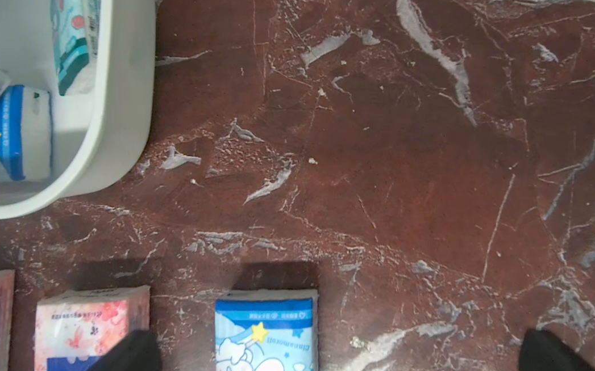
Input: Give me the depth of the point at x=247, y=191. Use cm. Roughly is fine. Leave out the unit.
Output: 24
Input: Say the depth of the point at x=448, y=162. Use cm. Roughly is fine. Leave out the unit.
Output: 22
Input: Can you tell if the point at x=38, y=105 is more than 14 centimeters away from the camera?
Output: yes
